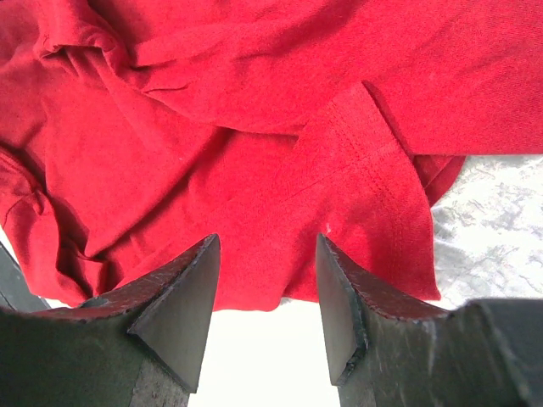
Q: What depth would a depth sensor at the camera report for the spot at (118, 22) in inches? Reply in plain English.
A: The depth is 9.5 in.
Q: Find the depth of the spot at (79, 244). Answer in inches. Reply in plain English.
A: About 13.4 in from the camera.
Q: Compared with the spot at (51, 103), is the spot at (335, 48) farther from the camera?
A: no
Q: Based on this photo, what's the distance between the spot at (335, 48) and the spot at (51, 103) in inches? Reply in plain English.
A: It comes to 10.9 in.
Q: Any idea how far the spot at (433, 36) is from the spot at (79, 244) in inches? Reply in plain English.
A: Looks like 14.0 in.
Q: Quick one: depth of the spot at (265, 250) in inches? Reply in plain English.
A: I'd say 8.6 in.
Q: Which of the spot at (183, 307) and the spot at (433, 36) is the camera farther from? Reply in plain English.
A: Looks like the spot at (433, 36).
